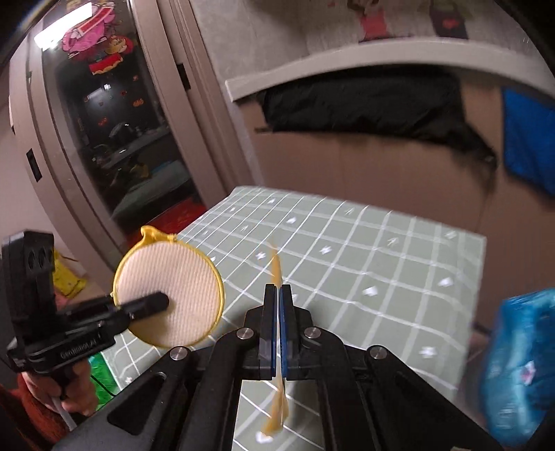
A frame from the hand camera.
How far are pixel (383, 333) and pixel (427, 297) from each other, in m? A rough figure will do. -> Approx. 0.07 meters
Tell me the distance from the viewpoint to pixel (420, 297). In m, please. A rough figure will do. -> Approx. 0.21 meters
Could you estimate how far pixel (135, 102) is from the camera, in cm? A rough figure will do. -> Approx. 113 centimeters
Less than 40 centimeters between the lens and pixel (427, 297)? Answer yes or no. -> Yes
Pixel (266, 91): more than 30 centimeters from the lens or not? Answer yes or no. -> Yes
